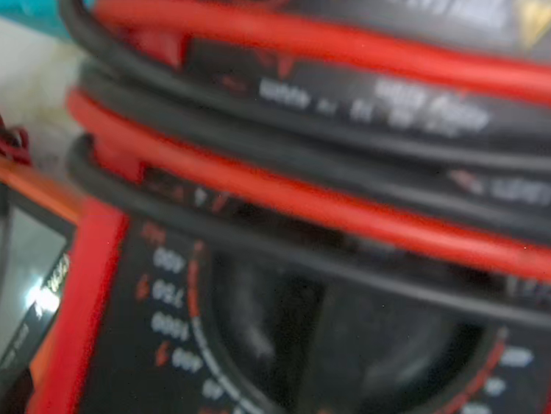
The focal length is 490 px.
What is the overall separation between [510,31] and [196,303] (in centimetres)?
4.7

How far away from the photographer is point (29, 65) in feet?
0.824

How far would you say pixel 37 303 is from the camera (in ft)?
0.642

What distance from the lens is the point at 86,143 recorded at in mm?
60

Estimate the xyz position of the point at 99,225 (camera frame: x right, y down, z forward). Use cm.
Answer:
(-2.2, 0.2, 6.3)

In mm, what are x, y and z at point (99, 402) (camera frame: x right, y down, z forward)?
(-23, 23, 71)

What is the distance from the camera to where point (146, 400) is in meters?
0.070

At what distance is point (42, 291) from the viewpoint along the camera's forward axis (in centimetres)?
19.6

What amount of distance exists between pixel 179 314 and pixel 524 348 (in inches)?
1.69

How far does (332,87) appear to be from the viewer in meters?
0.051

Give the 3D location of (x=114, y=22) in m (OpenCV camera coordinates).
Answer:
(-0.018, -0.019, 0.053)

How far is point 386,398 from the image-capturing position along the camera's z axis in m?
0.068

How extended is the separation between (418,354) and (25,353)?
17.2 cm

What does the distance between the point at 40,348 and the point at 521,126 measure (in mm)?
189

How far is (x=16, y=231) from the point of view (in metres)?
0.200

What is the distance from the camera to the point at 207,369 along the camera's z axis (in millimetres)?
68
